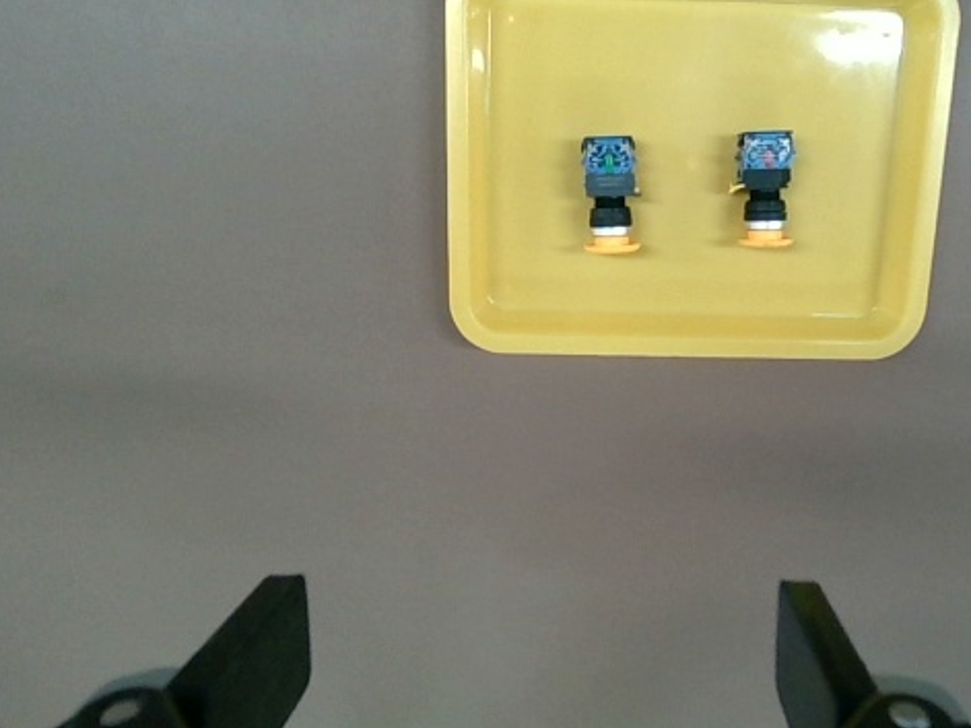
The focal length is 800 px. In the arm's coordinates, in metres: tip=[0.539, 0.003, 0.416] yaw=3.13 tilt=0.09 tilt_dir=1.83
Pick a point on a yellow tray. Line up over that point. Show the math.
Yellow tray: at (677, 52)
Going straight down, the gripper lands at: (568, 276)
Error right in the picture ≈ 0.077 m
Error up in the picture ≈ 0.154 m
Picture right, in the arm's axes = (cos(yaw), sin(yaw)) = (cos(3.13), sin(3.13)) = (-1.000, 0.012)
Picture up, in the arm's axes = (-sin(yaw), cos(yaw)) = (-0.012, -1.000)
Move = error right × picture right + error up × picture up = 0.077 × (-1.000, 0.012) + 0.154 × (-0.012, -1.000) = (-0.079, -0.153) m
New position = tip + move = (0.539, 0.003) + (-0.079, -0.153) = (0.460, -0.150) m
Distance to move = √((-0.079)² + (-0.153)²) = 0.172 m
Lined up before moving (within 0.02 m)? 0.172 ≥ 0.02, so no
